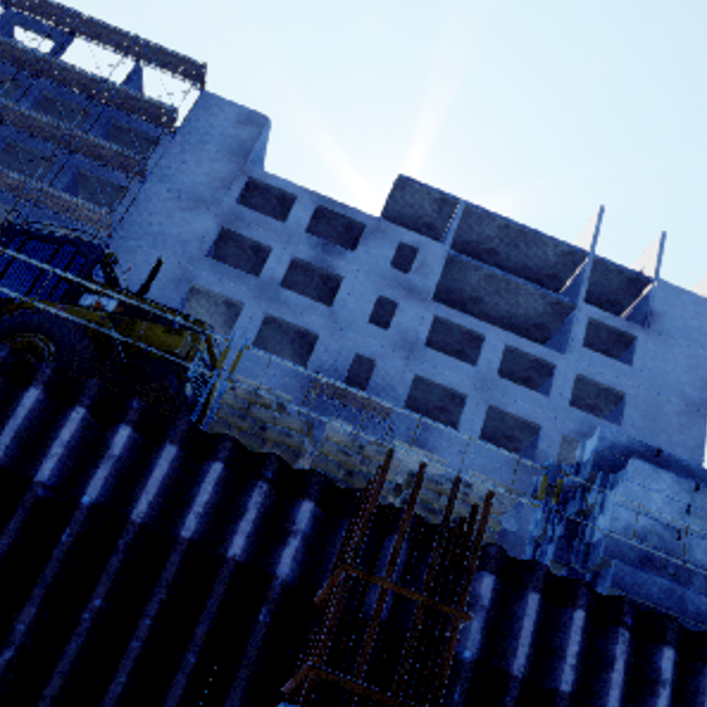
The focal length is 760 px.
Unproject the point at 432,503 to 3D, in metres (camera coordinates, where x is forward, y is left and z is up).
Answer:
(9.24, -0.95, -1.86)

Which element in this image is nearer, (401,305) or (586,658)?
(586,658)

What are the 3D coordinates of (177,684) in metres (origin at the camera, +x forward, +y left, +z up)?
(6.29, 1.57, -2.94)

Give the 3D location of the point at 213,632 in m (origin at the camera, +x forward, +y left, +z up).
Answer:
(6.67, 1.31, -2.59)

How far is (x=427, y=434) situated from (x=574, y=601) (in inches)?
1154

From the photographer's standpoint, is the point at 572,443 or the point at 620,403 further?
the point at 620,403

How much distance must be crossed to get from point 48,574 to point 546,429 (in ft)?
114

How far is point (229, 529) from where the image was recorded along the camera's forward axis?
24.0 ft

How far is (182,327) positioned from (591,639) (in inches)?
291

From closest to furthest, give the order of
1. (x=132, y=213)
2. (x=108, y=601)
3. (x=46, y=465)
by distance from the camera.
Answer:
1. (x=108, y=601)
2. (x=46, y=465)
3. (x=132, y=213)

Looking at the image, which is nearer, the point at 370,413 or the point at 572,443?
the point at 370,413

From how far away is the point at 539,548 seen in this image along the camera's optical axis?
10780 mm

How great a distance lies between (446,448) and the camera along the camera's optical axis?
121ft

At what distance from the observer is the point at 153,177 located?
4162 cm

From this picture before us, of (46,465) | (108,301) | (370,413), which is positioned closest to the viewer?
(46,465)

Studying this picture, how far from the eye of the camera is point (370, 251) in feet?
140

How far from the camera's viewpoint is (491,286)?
148 feet

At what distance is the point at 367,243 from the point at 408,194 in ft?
19.6

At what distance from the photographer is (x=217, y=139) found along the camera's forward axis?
44275mm

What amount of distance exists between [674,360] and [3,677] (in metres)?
42.8

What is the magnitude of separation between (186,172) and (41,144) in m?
7.57

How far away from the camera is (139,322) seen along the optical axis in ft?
37.6

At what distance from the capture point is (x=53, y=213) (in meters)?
38.4
